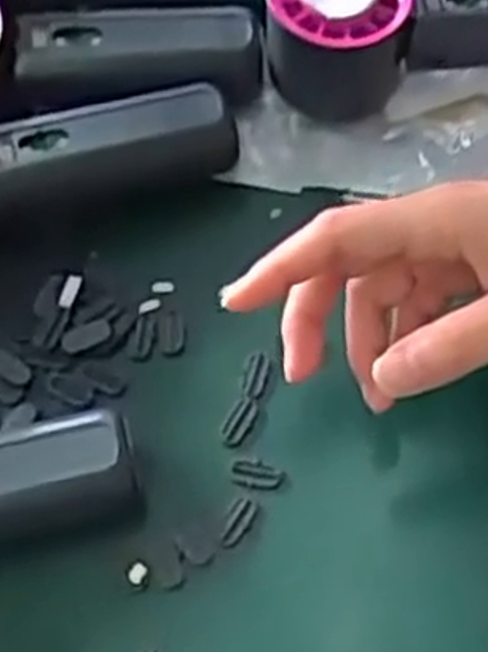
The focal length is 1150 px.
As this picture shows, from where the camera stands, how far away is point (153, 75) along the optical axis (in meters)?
0.485

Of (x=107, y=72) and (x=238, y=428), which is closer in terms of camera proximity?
(x=238, y=428)

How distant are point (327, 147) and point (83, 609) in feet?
0.708

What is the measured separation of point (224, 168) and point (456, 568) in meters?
0.187

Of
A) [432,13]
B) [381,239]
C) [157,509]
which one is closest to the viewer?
[381,239]

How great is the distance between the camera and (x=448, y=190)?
0.370m

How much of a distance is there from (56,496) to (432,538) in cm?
13.9

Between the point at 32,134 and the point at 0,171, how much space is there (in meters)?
0.020

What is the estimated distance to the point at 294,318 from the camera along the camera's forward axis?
15.50 inches

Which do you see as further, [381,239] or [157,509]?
[157,509]

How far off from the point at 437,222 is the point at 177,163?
14.1cm

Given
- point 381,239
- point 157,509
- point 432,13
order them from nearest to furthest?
point 381,239
point 157,509
point 432,13

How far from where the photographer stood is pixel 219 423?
44.0 centimetres

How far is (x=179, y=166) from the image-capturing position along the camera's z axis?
47.4 cm

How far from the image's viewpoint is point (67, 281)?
46.8 cm

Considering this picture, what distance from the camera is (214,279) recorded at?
1.562 ft

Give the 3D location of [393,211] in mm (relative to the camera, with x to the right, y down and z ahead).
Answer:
(48, -37, 370)

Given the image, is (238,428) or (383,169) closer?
(238,428)

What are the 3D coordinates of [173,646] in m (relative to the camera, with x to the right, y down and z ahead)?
(-0.025, 0.113, 0.407)

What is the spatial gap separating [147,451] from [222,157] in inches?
4.95

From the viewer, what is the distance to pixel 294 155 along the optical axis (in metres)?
0.493

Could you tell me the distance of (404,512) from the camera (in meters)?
0.432

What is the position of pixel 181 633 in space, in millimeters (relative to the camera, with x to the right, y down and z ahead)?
(-22, 109, 409)
